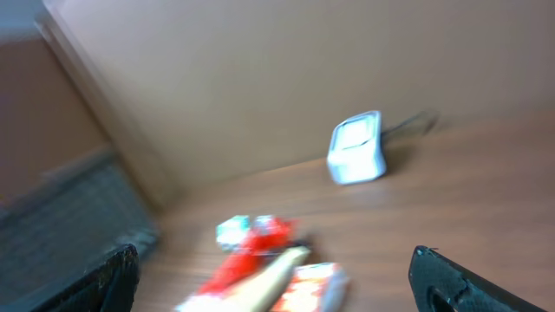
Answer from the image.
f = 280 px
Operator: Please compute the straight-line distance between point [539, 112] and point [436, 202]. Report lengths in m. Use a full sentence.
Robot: The real-world distance between point [539, 112] and point [436, 202] is approximately 0.251 m.
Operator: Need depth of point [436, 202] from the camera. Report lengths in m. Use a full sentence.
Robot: From where the picture was taken, point [436, 202] is about 0.386 m away.
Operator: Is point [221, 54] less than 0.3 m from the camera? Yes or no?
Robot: no
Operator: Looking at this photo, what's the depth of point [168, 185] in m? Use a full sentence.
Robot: From the viewpoint of this photo, point [168, 185] is 1.119 m away.
